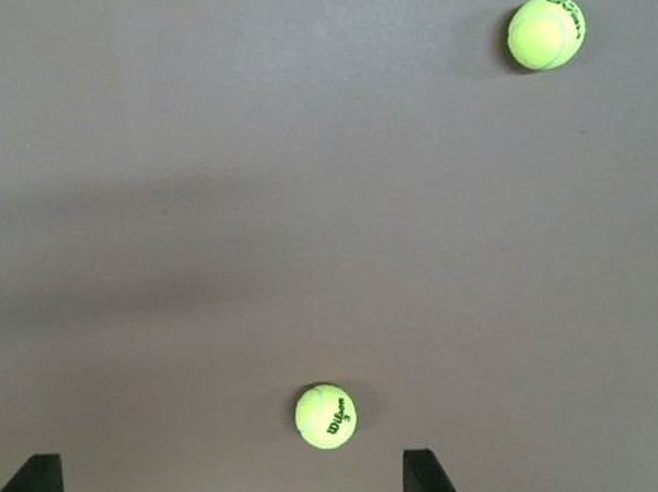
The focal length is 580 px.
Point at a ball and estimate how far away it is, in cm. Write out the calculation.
Pixel: (548, 27)
Opposite edges: (521, 7), (571, 57)
Apparent size = √((571 − 521)² + (57 − 7)²) = 71 px
True size ≈ 6.5 cm
Depth = focal length × true size ÷ apparent size = 580 × 6.5 ÷ 71 = 53.1 cm
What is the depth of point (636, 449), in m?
0.710
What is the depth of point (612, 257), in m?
0.639
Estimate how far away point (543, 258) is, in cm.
63.8
